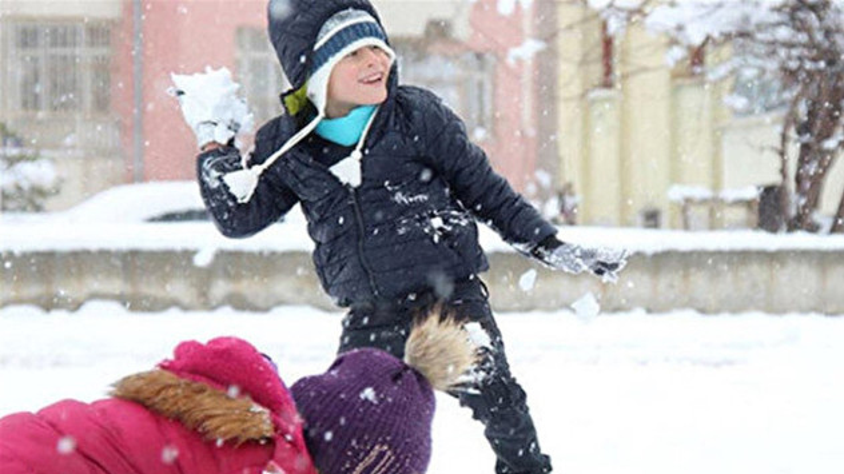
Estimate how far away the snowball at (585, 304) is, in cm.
909.2
